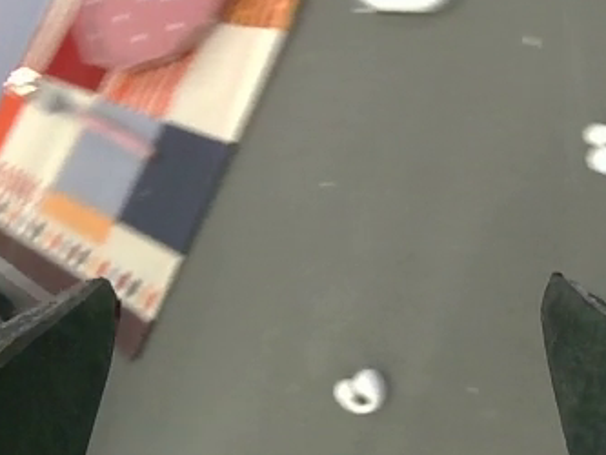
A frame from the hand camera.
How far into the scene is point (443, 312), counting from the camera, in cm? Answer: 40.7 centimetres
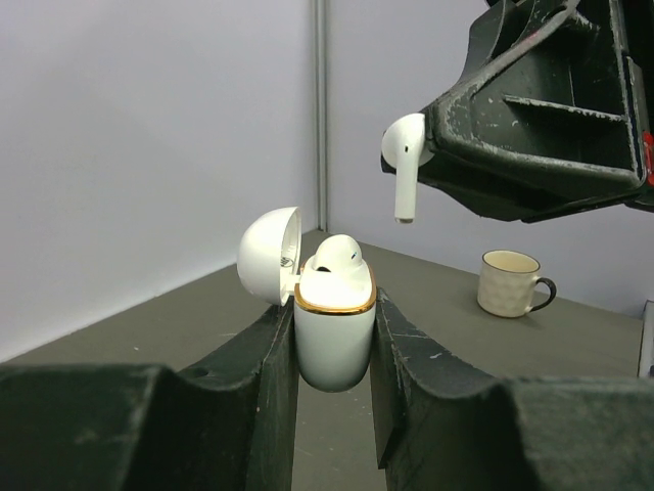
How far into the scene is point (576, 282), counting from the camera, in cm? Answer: 76.1 centimetres
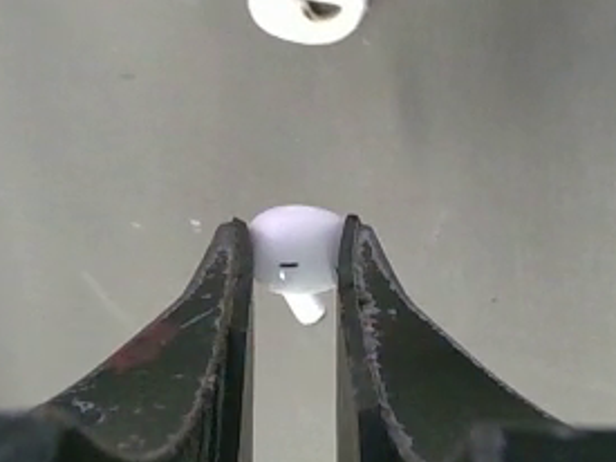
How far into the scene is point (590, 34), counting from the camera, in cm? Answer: 17.2 centimetres
